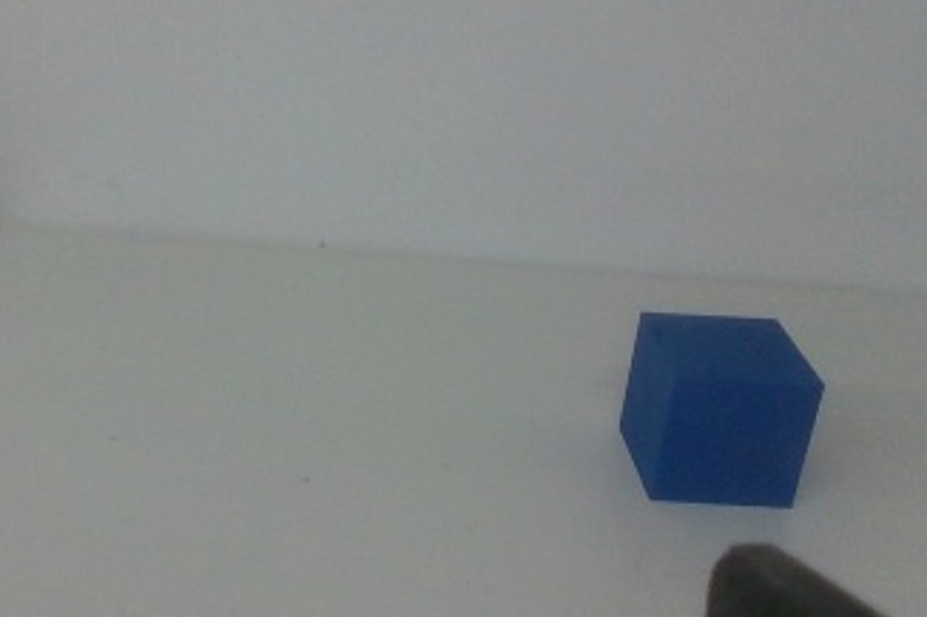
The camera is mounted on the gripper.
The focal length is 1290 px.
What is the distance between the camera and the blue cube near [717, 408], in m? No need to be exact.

0.44 meters

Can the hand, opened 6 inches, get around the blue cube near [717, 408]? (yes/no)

yes

